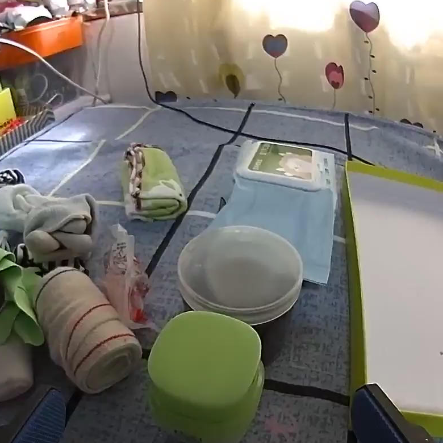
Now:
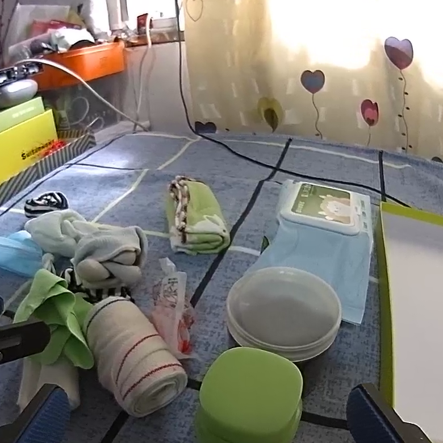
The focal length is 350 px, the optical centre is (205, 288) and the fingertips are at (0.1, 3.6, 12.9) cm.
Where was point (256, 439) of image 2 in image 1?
[214, 412]
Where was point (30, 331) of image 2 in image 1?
out of view
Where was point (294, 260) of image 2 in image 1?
[252, 219]
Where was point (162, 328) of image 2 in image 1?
[113, 297]
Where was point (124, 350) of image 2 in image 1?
[72, 322]
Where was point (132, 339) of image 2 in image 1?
[81, 310]
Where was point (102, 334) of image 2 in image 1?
[50, 307]
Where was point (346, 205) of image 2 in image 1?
[308, 162]
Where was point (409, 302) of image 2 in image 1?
[379, 262]
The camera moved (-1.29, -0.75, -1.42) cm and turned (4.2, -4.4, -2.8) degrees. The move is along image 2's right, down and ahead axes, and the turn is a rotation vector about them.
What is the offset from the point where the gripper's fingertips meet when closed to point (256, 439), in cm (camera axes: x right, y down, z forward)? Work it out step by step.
Match in image 1: (214, 412)
Lens distortion: too large to triangulate
Estimated depth ~ 14.7 cm
Right of the camera ~ 2.3 cm
Down from the camera ~ 6.9 cm
Offset = (right, down, depth) - fingertips = (2.3, 6.9, 14.7) - (0.1, 3.6, 12.9) = (2.2, 3.3, 1.8) cm
Would closing now pinch that exact spot? no
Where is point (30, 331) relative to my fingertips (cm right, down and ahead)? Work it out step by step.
Match in image 1: out of view, so can't triangulate
Estimated depth ~ 16.7 cm
Right of the camera ~ -9.2 cm
Down from the camera ~ 2.3 cm
Offset = (right, down, depth) - fingertips = (-9.2, 2.3, 16.7) - (0.1, 3.6, 12.9) = (-9.3, -1.3, 3.8) cm
Would closing now pinch that exact spot? no
